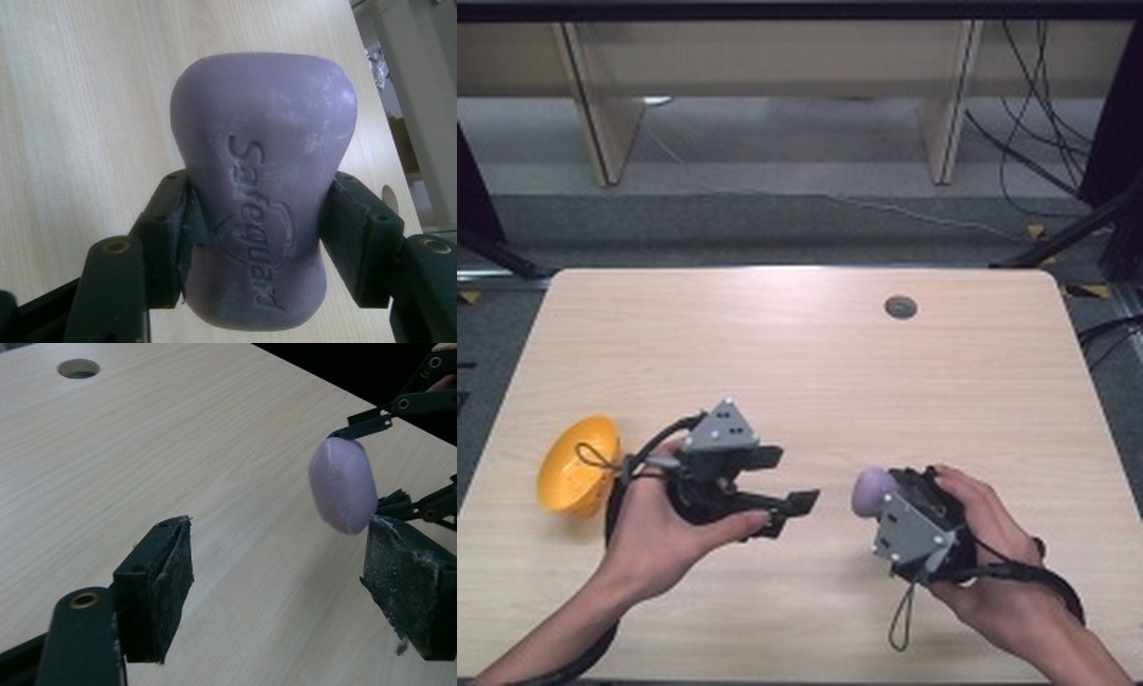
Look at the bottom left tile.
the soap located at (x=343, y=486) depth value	14.9cm
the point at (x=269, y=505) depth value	30.7cm
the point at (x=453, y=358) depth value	14.1cm
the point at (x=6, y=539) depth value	26.1cm
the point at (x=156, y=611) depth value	7.3cm
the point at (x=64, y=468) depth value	31.3cm
